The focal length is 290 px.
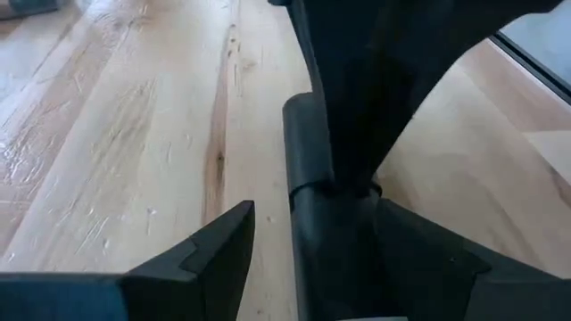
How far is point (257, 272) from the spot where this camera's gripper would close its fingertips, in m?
0.032

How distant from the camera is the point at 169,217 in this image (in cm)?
12.6

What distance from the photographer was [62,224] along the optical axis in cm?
12.3

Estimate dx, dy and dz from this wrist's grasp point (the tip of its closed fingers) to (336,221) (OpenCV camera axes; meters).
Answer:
(0.008, 0.002, -0.006)

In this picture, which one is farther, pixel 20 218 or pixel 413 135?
pixel 413 135

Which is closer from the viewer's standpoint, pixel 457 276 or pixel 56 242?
pixel 457 276

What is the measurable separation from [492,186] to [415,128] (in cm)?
4.8

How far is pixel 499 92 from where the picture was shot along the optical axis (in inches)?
7.52

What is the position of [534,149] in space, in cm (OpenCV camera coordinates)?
(13.7, -0.7, 15.8)

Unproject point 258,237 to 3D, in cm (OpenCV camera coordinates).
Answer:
(-1.2, 3.1, 12.1)

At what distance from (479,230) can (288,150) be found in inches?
3.60

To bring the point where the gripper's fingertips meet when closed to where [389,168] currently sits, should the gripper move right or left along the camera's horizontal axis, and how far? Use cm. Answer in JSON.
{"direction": "right", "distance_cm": 4.2}

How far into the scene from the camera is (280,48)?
216 mm

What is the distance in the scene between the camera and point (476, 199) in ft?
0.447

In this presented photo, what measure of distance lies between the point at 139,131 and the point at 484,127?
196mm

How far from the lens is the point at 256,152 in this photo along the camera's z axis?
151mm

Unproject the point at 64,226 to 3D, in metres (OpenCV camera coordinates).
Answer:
(-0.095, 0.027, 0.122)

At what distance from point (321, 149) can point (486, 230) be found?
82mm

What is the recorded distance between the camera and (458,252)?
0.066m

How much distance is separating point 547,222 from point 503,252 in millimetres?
31

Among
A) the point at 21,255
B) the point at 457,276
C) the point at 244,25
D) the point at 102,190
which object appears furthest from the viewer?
the point at 244,25

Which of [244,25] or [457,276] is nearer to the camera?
[457,276]

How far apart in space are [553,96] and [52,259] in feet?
0.957

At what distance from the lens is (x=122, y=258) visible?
114 mm

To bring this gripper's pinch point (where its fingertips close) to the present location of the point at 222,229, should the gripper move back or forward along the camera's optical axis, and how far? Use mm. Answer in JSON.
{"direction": "back", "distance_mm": 30}

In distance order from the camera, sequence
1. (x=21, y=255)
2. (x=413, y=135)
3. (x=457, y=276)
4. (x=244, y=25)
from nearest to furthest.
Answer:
(x=457, y=276) < (x=21, y=255) < (x=413, y=135) < (x=244, y=25)

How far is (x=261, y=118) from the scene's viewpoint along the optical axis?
16.7 cm
